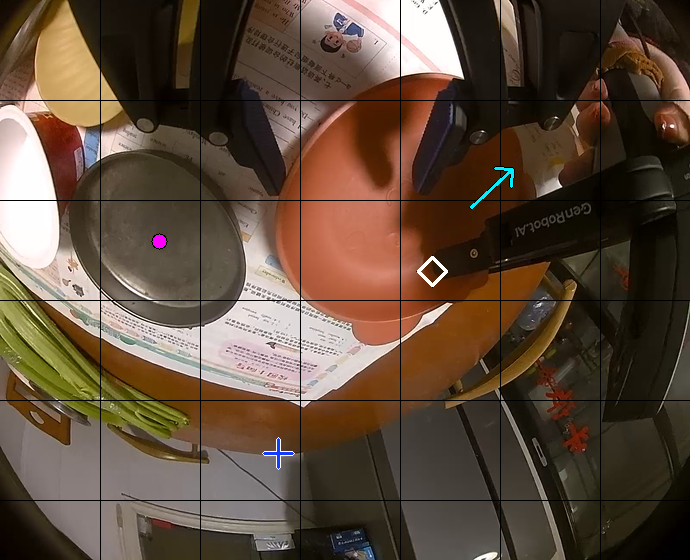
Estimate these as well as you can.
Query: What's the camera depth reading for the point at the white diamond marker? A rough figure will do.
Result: Approx. 160 mm
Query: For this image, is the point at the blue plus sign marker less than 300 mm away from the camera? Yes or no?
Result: No
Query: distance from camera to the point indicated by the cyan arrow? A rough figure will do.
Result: Approx. 126 mm
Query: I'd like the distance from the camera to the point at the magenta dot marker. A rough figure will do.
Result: Approx. 148 mm
